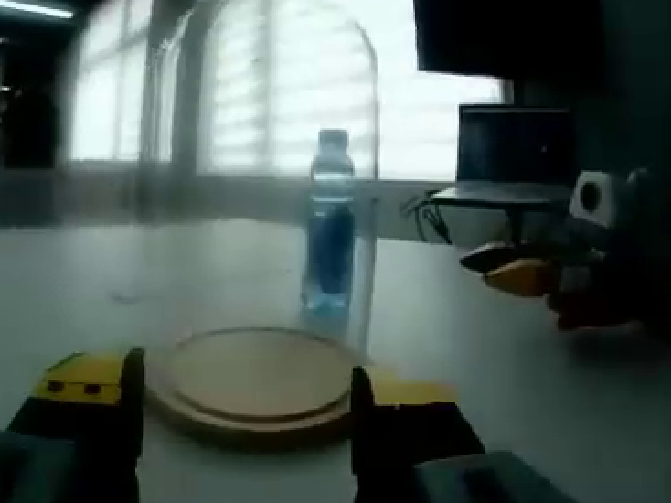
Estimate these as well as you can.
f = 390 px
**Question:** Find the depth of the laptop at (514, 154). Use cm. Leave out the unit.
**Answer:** 99.1

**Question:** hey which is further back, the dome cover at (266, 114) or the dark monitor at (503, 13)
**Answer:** dark monitor

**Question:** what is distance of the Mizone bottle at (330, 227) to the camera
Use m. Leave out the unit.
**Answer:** 0.230

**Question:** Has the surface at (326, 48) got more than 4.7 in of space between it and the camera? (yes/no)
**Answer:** Yes.

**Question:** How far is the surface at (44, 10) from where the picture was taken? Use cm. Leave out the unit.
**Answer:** 252.8

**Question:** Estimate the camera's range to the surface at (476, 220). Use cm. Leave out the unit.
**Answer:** 131.8

